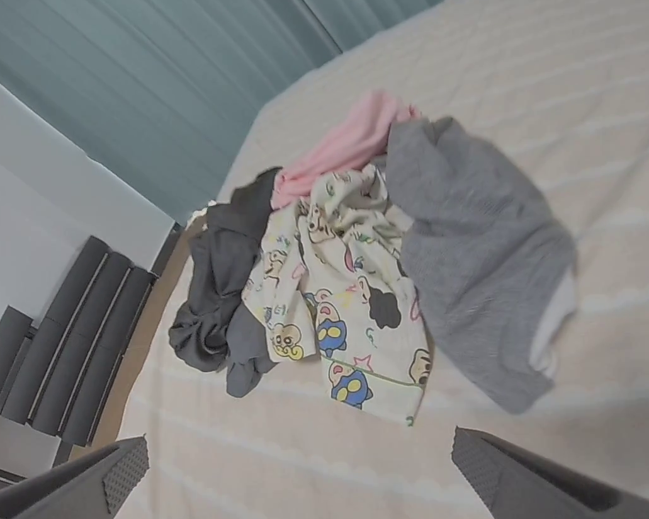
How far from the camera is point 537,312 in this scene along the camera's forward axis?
0.655ft

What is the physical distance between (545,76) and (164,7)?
151.4 centimetres

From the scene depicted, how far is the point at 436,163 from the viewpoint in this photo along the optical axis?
12.77 inches

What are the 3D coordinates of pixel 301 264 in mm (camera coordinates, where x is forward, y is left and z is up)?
(367, 26, -5)

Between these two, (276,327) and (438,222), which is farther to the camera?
(276,327)

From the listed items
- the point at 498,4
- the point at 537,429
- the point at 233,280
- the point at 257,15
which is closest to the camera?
the point at 537,429

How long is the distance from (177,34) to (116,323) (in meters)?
1.65

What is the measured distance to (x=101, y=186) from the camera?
6.124 ft

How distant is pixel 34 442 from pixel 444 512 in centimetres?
232.6

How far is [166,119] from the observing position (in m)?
1.64

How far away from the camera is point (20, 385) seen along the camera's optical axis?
118.0 centimetres

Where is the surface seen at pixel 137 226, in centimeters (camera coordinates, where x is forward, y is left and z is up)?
(205.1, 129.9, 24.5)

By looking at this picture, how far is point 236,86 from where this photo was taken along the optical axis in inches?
57.70

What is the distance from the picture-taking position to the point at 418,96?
581mm

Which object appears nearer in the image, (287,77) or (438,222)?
(438,222)

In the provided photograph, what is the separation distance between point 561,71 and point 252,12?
4.096ft

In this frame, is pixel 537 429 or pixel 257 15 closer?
pixel 537 429

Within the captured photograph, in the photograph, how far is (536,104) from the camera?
393 millimetres

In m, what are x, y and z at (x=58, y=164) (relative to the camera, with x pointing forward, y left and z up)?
(1.627, 1.669, 0.634)

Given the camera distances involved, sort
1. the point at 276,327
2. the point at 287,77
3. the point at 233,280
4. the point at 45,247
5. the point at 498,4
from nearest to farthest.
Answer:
1. the point at 276,327
2. the point at 233,280
3. the point at 498,4
4. the point at 287,77
5. the point at 45,247

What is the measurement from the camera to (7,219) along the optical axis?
60.32 inches

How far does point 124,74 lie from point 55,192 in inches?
33.60

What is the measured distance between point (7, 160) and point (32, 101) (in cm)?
42.7
